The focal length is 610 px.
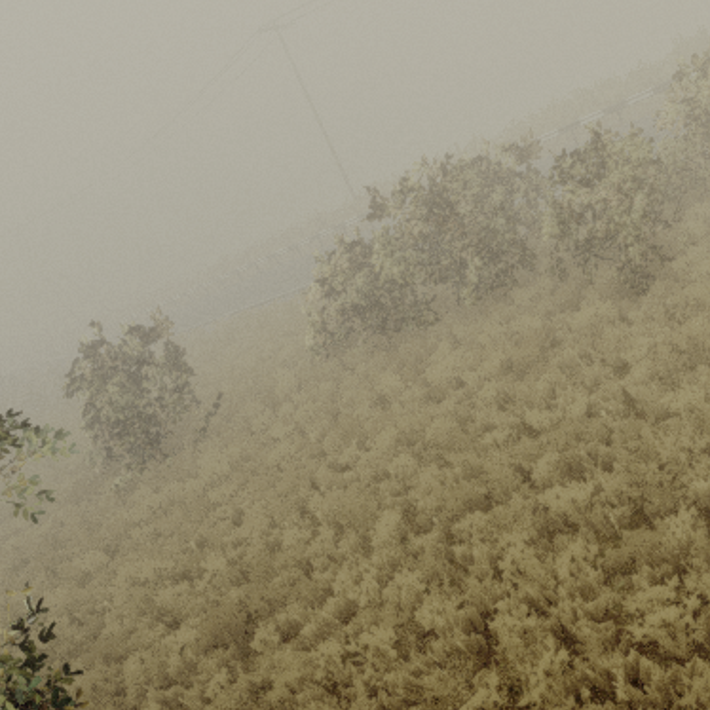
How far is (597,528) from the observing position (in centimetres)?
653

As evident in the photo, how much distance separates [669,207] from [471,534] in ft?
31.8

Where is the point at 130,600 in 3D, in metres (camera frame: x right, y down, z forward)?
(-3.73, 4.19, 10.54)

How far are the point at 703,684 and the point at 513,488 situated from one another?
3.80 meters

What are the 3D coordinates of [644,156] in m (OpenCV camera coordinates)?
(5.37, -3.64, 10.91)

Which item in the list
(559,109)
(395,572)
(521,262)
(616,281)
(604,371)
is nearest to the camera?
(395,572)

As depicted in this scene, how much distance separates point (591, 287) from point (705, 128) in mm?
4559

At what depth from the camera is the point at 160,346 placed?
1320 inches

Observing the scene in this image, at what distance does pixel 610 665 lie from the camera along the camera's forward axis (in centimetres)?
479

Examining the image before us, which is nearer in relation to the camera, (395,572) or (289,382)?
(395,572)

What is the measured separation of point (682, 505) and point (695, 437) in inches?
37.8

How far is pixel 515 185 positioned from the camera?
1488 centimetres

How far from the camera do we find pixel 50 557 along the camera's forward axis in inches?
536

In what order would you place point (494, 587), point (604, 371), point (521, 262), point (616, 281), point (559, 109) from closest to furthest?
point (494, 587), point (604, 371), point (616, 281), point (521, 262), point (559, 109)

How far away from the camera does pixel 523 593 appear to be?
602 centimetres

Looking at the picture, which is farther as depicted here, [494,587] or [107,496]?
[107,496]

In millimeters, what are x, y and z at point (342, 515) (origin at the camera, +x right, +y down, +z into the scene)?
(-142, 2380, 8864)

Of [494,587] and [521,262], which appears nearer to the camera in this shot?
[494,587]

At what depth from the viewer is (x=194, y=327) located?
34674mm

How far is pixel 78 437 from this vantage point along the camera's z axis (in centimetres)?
2344

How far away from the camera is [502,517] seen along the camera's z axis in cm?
684

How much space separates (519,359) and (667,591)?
19.3 feet
